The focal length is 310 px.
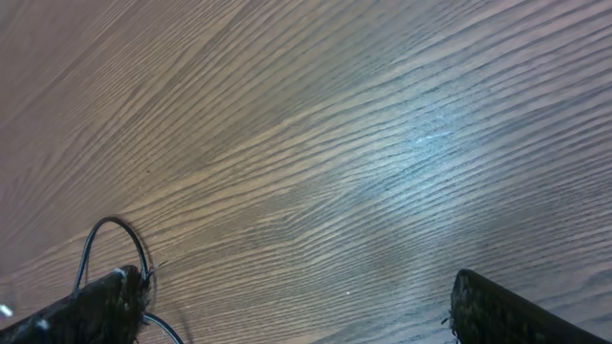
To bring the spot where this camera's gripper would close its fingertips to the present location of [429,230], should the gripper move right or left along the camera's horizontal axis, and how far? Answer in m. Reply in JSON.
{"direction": "right", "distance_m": 0.083}

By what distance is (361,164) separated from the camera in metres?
0.225

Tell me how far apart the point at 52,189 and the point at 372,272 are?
0.415 metres

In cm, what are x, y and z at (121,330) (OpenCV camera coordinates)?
(-4.7, 4.2, 8.0)

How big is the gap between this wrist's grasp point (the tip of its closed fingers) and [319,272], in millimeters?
146

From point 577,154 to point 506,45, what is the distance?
0.076 m

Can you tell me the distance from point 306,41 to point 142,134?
0.201m

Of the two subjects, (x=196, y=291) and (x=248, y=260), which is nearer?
(x=248, y=260)

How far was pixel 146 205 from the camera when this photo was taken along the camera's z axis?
0.319m

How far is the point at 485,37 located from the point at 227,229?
0.241 m

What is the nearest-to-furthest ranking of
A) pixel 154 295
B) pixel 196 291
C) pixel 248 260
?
pixel 248 260 → pixel 196 291 → pixel 154 295

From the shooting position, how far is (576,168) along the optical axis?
0.567ft

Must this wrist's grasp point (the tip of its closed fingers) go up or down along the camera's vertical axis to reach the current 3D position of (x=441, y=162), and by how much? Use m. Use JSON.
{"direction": "up", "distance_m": 0.040}

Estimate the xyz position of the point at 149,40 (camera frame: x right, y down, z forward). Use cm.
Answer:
(-16.5, -14.0, 33.2)

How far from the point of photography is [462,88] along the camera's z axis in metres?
0.200

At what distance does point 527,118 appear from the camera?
0.184 m

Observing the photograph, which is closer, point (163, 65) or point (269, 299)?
point (269, 299)

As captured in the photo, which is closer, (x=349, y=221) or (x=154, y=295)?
(x=349, y=221)

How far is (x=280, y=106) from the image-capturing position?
0.257m

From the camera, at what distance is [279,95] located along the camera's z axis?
0.258 meters

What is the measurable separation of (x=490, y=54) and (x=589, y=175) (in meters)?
0.089

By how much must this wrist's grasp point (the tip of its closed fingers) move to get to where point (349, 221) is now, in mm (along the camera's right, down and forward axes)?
(34, 2, 132)

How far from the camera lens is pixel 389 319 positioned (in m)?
0.211

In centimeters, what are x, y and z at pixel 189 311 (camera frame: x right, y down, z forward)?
(-10.5, 13.1, 28.6)

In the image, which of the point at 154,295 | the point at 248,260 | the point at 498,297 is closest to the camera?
the point at 498,297

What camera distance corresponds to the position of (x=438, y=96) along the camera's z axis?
0.675ft

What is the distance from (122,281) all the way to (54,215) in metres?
0.411
